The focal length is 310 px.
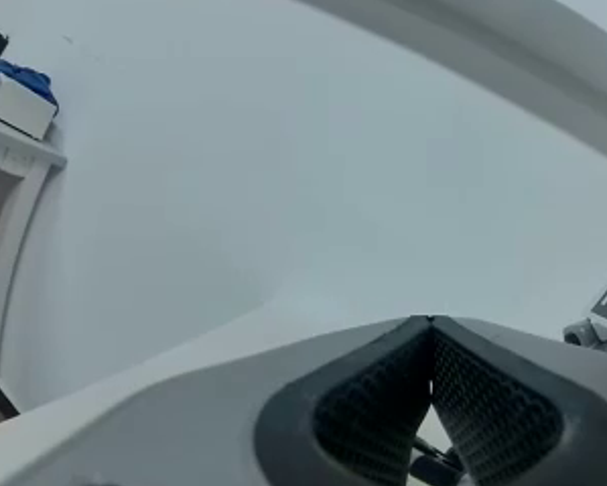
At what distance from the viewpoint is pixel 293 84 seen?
576 mm

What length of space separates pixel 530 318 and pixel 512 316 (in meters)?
0.040

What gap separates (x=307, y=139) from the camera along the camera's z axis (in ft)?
1.861

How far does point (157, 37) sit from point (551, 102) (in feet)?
3.054

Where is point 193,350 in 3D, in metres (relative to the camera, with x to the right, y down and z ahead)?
(-0.107, 0.103, 0.313)

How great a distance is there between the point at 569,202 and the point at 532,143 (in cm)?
14.8

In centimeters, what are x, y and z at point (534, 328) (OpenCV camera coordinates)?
(41.5, 18.9, 47.7)

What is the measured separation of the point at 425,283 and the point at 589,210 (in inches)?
15.23

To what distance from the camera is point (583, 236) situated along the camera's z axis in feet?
1.468

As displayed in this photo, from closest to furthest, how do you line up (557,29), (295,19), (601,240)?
(557,29) < (601,240) < (295,19)

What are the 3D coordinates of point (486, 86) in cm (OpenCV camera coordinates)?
(35.7, -31.6, 48.9)

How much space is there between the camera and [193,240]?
0.612 m

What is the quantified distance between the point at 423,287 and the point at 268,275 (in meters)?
0.273

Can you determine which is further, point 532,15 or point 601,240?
point 601,240

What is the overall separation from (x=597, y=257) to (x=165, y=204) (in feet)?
2.880

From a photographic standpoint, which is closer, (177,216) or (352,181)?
(352,181)

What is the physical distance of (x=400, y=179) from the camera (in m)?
0.530

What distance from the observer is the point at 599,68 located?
361 mm

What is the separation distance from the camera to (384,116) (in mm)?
536

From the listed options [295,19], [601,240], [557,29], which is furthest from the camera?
[295,19]

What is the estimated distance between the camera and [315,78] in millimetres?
567

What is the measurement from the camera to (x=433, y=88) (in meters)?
0.514

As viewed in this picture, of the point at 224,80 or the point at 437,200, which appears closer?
the point at 437,200
